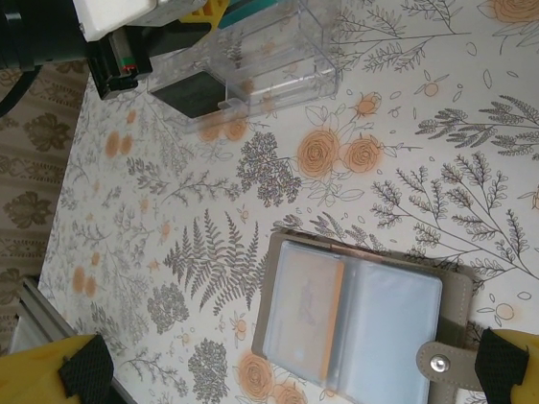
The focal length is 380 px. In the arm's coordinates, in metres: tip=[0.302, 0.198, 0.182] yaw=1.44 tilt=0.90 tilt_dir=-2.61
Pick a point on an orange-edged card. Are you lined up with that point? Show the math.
Orange-edged card: pixel (307, 308)
Spot straight below the gripper: (463, 314)
Offset right in the image ≈ -0.108 m
Offset up in the image ≈ 0.003 m
Image right, in the arm's axes = (cos(yaw), sin(yaw)) = (cos(1.44), sin(1.44)) = (0.130, 0.991)
Image up, in the arm's axes = (-sin(yaw), cos(yaw)) = (-0.991, 0.130)
Move = offset right × image right + offset up × image up = -0.108 × (0.130, 0.991) + 0.003 × (-0.991, 0.130) = (-0.017, -0.107) m
New position = tip + move = (0.302, 0.198) + (-0.017, -0.107) = (0.285, 0.091) m
Distance to move = √((-0.017)² + (-0.107)²) = 0.108 m
Lined up (within 0.02 m)? 0.108 ≥ 0.02, so no
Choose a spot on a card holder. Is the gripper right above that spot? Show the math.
Card holder: pixel (365, 332)
Spot straight below the gripper: (463, 314)
Offset right in the image ≈ -0.062 m
Offset up in the image ≈ -0.013 m
Image right, in the arm's axes = (cos(yaw), sin(yaw)) = (cos(1.44), sin(1.44)) = (0.130, 0.991)
Image up, in the arm's axes = (-sin(yaw), cos(yaw)) = (-0.991, 0.130)
Move = offset right × image right + offset up × image up = -0.062 × (0.130, 0.991) + (-0.013) × (-0.991, 0.130) = (0.005, -0.063) m
New position = tip + move = (0.302, 0.198) + (0.005, -0.063) = (0.307, 0.135) m
Distance to move = √(0.005² + (-0.063)²) = 0.063 m
Lined up (within 0.02 m)? 0.063 ≥ 0.02, so no
